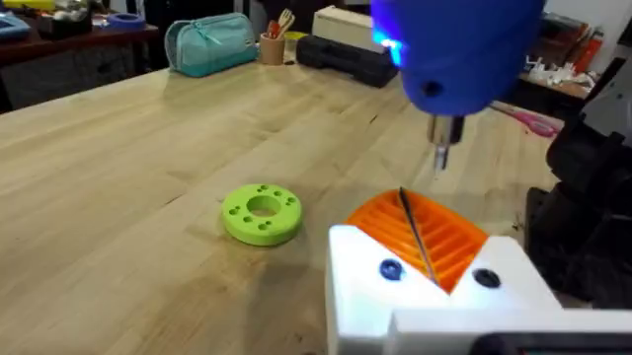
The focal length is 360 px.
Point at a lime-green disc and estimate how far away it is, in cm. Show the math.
Location: (262, 210)
Opposite edges: (222, 215), (300, 215)
Span in the image = 300 - 222 = 78 px
Actual span ≈ 8.5 cm
Distance = focal length * actual span / span in the image = 360 * 8.5 / 78 = 39.2 cm
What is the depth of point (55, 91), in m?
1.821
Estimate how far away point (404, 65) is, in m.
0.110
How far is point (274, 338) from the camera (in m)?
0.302
